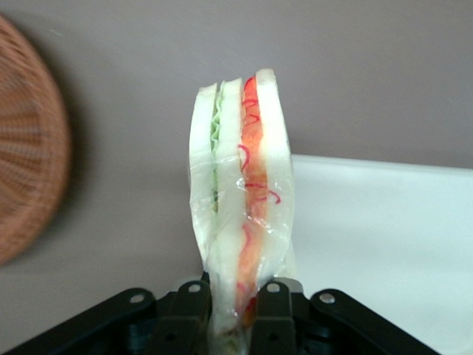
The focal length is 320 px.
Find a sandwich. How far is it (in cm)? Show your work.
Location: (241, 196)
Edges: (192, 213), (294, 211)
Size in pixels = √((294 − 192)² + (213 − 211)²) = 102 px
True size ≈ 4.5 cm
Distance from the camera = focal length × true size ÷ size in pixels = 320 × 4.5 ÷ 102 = 14.1 cm
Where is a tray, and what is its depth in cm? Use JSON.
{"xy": [399, 247], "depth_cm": 41.6}
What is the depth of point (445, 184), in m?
0.410
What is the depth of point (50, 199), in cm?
31.9
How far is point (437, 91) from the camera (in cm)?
39.5
